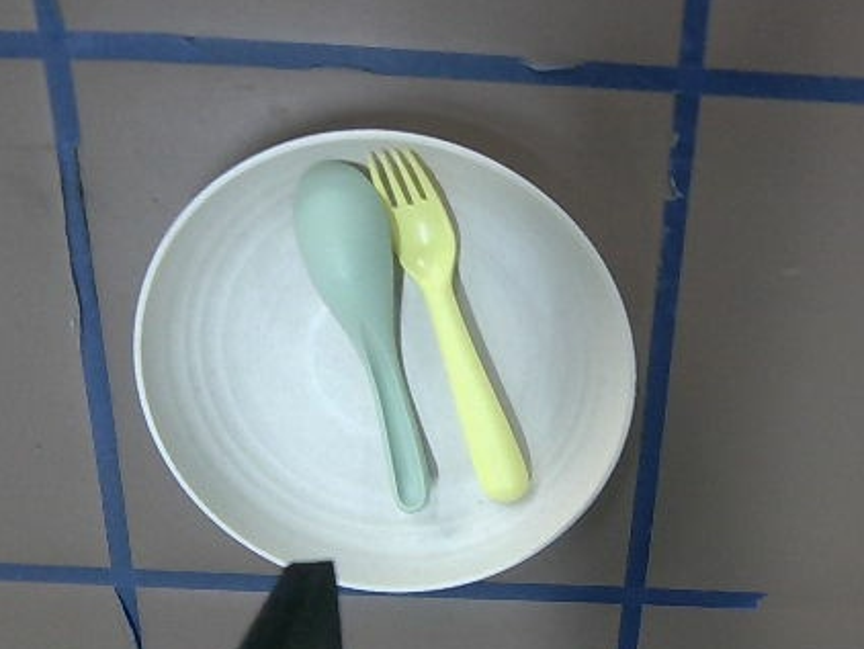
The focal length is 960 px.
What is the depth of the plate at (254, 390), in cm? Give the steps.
True span ≈ 19.8 cm
Opposite edges: (146, 278), (623, 441)
Span in the image = √((623 − 146)² + (441 − 278)²) = 504 px
Depth = focal length × true span ÷ span in the image = 960 × 19.8 ÷ 504 = 37.7 cm
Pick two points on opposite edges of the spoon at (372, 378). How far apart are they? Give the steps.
True span ≈ 14.9 cm
Opposite edges: (329, 162), (397, 504)
Span in the image = √((397 − 329)² + (504 − 162)²) = 349 px
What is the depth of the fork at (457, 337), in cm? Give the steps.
True span ≈ 15.7 cm
Opposite edges: (395, 150), (511, 500)
Span in the image = √((511 − 395)² + (500 − 150)²) = 369 px
Depth = focal length × true span ÷ span in the image = 960 × 15.7 ÷ 369 = 40.8 cm
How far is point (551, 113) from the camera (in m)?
0.37
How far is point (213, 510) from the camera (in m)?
0.40
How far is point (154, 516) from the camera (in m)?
0.43
